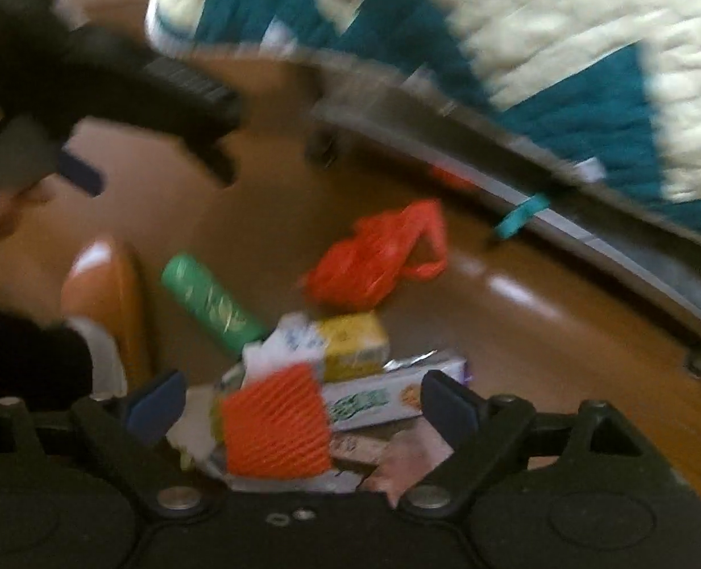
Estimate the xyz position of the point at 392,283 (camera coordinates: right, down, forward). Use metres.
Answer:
(0.044, -0.001, 0.442)

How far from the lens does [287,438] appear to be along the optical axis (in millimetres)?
316

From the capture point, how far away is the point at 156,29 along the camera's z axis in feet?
1.013

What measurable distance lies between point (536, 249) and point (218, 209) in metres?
0.406

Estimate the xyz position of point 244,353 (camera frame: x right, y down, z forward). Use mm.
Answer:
(-101, 66, 392)

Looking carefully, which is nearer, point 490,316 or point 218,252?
point 490,316

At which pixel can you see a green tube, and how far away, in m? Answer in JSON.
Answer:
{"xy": [210, 308], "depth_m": 0.433}

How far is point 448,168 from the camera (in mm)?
405

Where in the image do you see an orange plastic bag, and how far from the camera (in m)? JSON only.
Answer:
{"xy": [380, 254], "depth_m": 0.429}

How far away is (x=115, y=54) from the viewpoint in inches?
4.89

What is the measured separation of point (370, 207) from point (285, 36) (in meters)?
0.237

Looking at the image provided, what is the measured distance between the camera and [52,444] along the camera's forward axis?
0.070 meters

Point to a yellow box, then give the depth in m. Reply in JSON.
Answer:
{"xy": [355, 345], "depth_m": 0.391}

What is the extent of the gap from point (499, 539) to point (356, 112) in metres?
0.445

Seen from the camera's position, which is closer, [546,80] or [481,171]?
[546,80]

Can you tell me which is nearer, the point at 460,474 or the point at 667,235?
the point at 460,474

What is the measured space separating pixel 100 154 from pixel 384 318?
0.555 meters

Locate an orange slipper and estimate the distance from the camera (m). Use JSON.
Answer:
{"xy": [110, 288], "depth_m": 0.447}

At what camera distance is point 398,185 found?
51.7cm

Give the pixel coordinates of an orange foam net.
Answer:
(278, 425)

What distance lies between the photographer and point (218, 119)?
0.516 ft

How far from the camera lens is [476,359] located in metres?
0.434
